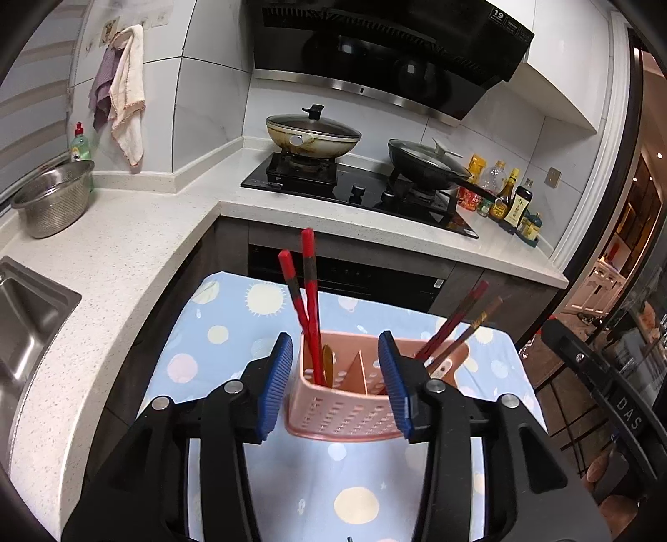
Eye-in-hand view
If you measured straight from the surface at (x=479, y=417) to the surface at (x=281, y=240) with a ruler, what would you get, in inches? approx 24.5 in
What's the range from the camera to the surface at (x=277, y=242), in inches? Somewhere near 25.6 in.
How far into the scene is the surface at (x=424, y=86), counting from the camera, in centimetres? About 75.9 cm.
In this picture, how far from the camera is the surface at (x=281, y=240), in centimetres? Close to 64.4 cm.
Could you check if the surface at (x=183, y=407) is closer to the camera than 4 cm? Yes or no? no
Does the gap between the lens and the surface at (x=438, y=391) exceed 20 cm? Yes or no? no
